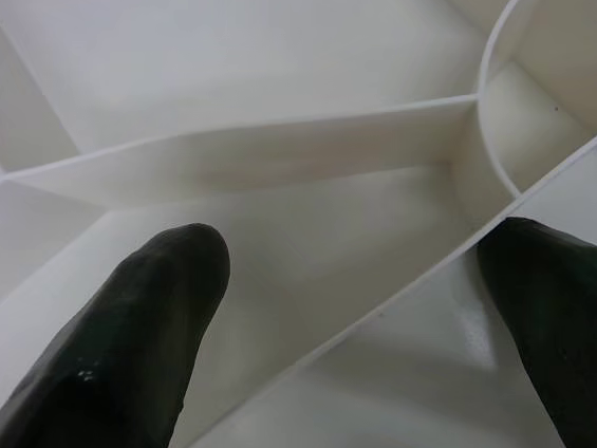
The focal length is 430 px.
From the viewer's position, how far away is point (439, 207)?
0.11 metres

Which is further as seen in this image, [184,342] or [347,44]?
[347,44]

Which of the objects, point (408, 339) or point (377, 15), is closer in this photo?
point (408, 339)

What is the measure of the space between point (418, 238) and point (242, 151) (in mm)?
48

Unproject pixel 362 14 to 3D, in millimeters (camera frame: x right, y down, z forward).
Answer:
(20, -66, 133)

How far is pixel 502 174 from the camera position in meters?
0.08

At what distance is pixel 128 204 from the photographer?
4.62 inches

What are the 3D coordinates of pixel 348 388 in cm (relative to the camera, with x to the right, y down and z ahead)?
(1.1, 3.5, 9.3)

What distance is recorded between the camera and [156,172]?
103mm

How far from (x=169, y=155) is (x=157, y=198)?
21 millimetres

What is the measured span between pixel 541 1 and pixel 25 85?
0.477ft

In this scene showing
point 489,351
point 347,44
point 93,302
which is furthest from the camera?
point 347,44

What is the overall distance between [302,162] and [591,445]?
0.08 metres

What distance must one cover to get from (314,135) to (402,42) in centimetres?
5.7

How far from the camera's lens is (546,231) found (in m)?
0.08

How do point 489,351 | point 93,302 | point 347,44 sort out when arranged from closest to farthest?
point 93,302, point 489,351, point 347,44

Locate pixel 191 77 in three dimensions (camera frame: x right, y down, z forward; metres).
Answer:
(-0.033, -0.045, 0.133)

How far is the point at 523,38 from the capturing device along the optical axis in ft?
0.36

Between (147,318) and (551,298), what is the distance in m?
0.07

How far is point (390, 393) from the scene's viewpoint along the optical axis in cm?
9.1

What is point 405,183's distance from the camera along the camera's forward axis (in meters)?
0.11

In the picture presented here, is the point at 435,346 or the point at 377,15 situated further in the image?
the point at 377,15

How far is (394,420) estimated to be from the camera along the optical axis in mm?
89
